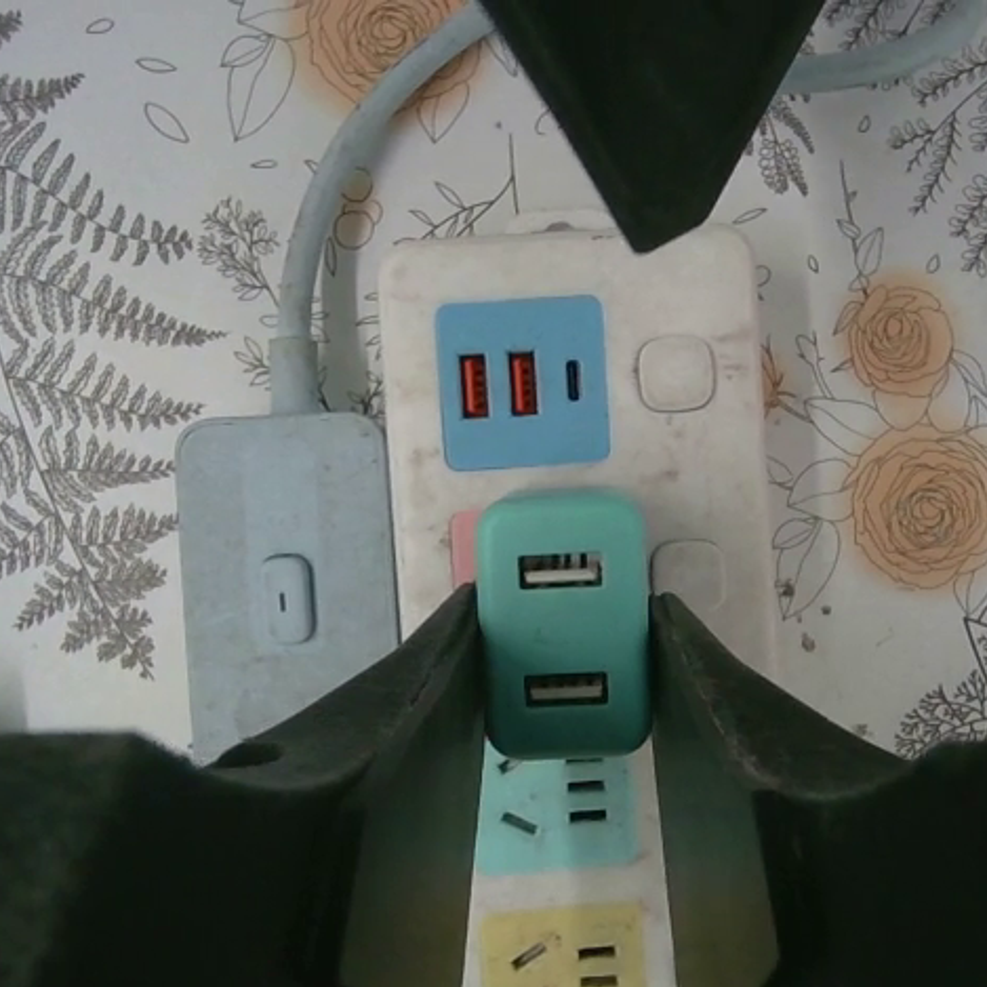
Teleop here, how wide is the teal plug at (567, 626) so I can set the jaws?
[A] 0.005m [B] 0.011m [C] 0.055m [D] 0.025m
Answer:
[D]
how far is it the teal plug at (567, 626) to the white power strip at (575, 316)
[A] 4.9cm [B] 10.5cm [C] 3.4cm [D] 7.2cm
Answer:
[D]
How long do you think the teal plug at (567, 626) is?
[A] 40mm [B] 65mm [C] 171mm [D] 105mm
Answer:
[A]
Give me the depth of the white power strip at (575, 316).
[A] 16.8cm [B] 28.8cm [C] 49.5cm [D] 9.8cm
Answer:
[A]
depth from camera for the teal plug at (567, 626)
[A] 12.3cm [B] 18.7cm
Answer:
[A]
